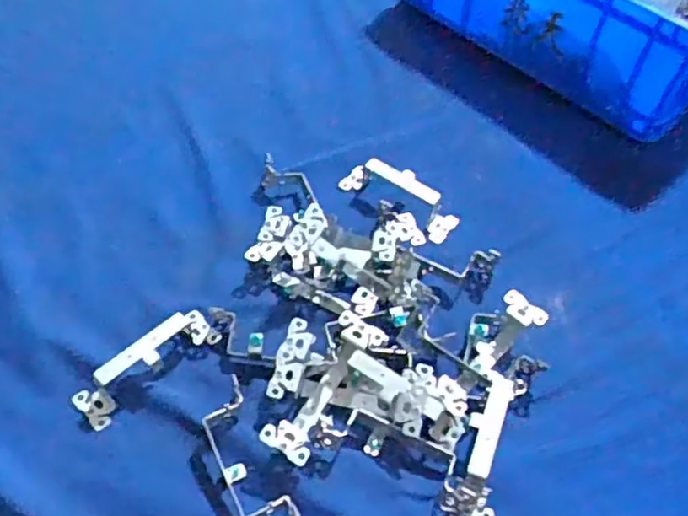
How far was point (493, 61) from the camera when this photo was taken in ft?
2.280

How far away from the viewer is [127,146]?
0.616 meters

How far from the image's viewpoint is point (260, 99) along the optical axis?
0.647 m

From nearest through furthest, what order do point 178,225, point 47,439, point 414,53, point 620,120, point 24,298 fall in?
1. point 47,439
2. point 24,298
3. point 178,225
4. point 620,120
5. point 414,53

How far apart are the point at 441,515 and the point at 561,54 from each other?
0.447m

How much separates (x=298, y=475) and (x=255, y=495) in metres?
0.030

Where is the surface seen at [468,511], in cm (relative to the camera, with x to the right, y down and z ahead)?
(7.8, 15.9, 41.7)

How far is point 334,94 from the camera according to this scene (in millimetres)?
665

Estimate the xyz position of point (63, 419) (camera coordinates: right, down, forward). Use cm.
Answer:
(-18.6, 10.7, 44.1)

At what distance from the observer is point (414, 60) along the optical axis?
70.8cm

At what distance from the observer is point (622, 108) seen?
0.620 metres

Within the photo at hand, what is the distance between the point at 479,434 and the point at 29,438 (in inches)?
11.35

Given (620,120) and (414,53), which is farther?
(414,53)

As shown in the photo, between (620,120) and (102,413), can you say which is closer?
(102,413)

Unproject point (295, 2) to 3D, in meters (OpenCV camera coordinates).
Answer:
(-0.054, -0.282, 0.736)

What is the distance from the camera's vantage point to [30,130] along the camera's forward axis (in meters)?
0.633

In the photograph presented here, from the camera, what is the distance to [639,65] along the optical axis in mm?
590

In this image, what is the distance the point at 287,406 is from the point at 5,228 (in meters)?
0.284

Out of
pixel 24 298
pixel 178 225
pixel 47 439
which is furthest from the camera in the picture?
pixel 178 225

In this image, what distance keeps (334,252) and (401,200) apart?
0.088m

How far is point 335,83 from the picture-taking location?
676 mm

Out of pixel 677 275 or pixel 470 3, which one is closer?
pixel 677 275

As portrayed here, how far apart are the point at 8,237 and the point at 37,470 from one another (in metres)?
0.208
